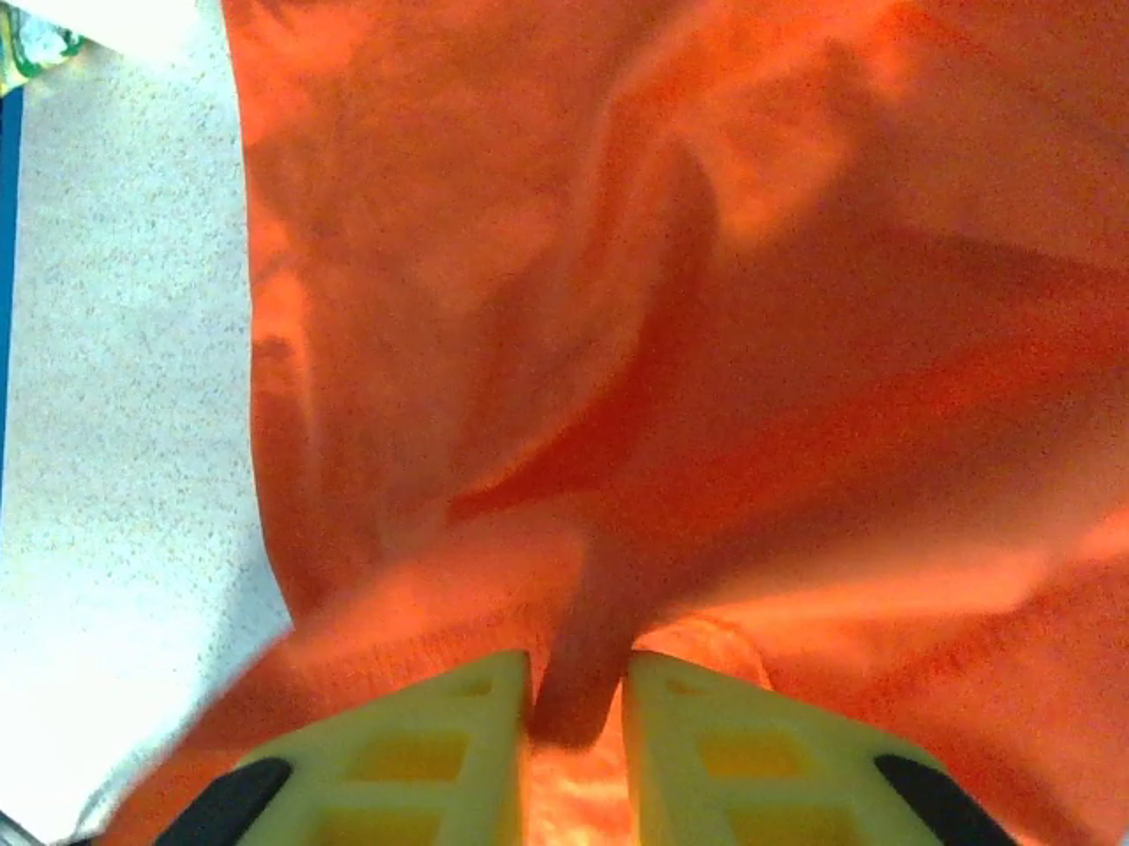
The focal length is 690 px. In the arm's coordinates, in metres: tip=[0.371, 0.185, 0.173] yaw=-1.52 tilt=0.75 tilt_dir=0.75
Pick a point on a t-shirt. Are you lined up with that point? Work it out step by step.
T-shirt: at (671, 318)
Spot straight below the gripper: (790, 584)
Offset right in the picture: about -0.040 m
Offset up in the picture: about 0.083 m
Picture right, in the arm's axes = (cos(yaw), sin(yaw)) = (cos(-1.52), sin(-1.52)) = (0.051, -0.999)
Picture up, in the arm's axes = (-sin(yaw), cos(yaw)) = (0.999, 0.051)
Move = offset right * picture right + offset up * picture up = -0.040 * (0.051, -0.999) + 0.083 * (0.999, 0.051) = (0.081, 0.044) m
New position = tip + move = (0.371, 0.185) + (0.081, 0.044) = (0.452, 0.229) m
Distance to move = sqrt(0.081^2 + 0.044^2) = 0.092 m
Lined up (within 0.02 m)? 0.092 >= 0.02, so no
